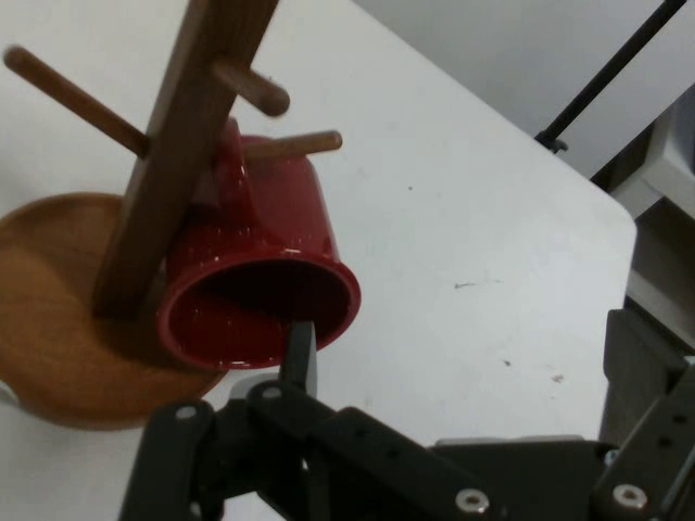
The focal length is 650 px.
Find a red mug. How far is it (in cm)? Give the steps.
Location: (244, 297)
Edge pixels: (222, 368), (313, 171)
Size in pixels = √((313 − 222)² + (368 − 171)²) = 217 px
Real size ≈ 11.5 cm
Depth = focal length × real size ÷ size in pixels = 650 × 11.5 ÷ 217 = 34.4 cm
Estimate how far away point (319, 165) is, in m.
0.54
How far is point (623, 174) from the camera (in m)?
1.22
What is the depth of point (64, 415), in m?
0.32
